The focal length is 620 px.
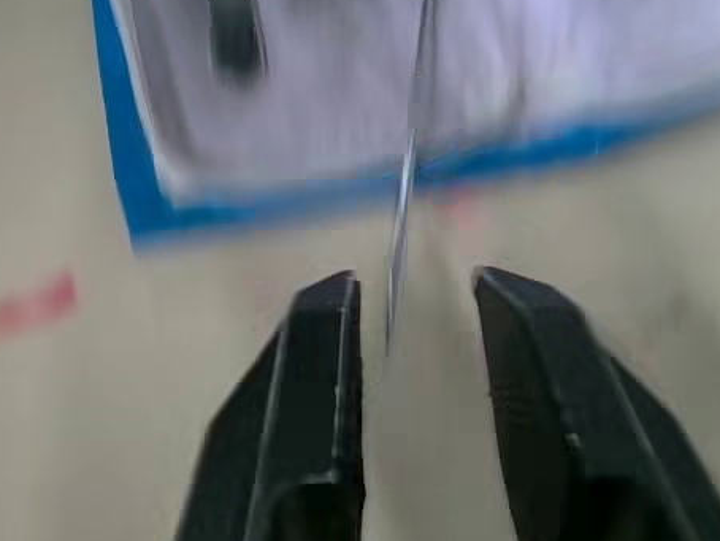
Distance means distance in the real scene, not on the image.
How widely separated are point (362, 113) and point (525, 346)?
7.3 cm

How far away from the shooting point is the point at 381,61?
0.436ft

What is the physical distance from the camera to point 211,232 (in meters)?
0.129

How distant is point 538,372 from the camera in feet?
0.227

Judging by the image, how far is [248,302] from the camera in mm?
126

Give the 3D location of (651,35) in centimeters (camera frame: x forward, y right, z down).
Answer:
(13.1, 6.2, -5.0)

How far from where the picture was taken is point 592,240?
12.9 cm

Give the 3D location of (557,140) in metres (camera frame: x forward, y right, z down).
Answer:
(0.128, 0.041, -0.027)

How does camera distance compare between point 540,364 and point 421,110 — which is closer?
point 540,364

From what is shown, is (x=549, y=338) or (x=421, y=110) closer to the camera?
(x=549, y=338)

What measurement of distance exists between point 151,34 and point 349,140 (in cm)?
5.0

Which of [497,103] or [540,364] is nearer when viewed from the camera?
[540,364]

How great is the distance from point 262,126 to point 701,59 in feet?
0.305

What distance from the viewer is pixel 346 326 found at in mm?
76

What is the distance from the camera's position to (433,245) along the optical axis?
12.7 centimetres

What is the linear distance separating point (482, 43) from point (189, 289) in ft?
0.269

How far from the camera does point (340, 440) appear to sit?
0.206 ft
